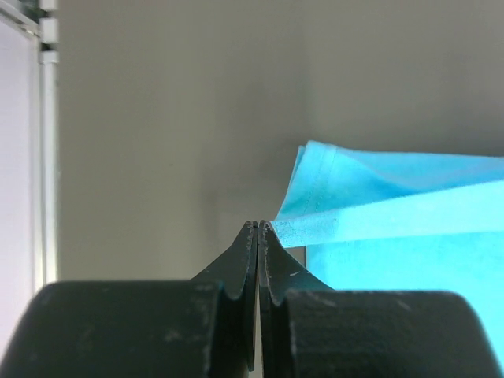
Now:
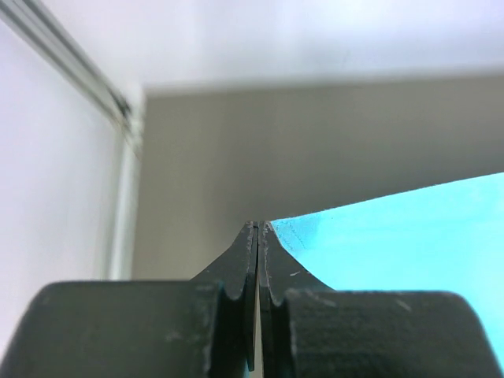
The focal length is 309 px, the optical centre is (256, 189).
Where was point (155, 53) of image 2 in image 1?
out of view
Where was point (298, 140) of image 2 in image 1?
[340, 45]
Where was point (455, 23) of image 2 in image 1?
out of view
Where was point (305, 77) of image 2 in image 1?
out of view
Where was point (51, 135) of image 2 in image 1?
out of view
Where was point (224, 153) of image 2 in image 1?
[202, 74]
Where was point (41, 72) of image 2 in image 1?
out of view
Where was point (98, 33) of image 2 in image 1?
out of view
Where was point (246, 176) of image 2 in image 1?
[241, 118]
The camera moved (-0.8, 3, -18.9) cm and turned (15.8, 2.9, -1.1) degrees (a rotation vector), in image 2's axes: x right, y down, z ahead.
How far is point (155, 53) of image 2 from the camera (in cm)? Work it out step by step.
Match in image 1: out of view, so can't triangulate
Estimated depth ~ 38.7 cm
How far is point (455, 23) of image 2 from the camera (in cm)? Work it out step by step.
Match in image 1: out of view, so can't triangulate
Estimated depth ~ 35.1 cm
